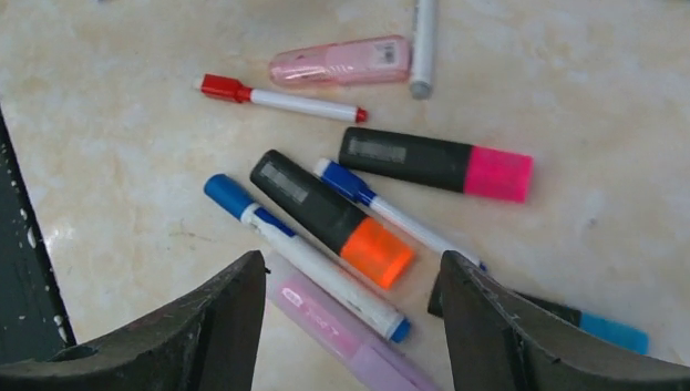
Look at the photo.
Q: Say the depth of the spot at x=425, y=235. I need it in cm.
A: 25.7 centimeters
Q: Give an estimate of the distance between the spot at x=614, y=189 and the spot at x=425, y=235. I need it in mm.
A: 103 millimeters
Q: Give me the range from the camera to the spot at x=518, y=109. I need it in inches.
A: 10.5 inches
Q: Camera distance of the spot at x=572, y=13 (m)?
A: 0.270 meters
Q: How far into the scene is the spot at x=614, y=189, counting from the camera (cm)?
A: 24.9 centimeters
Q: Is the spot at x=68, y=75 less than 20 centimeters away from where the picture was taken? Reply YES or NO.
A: NO
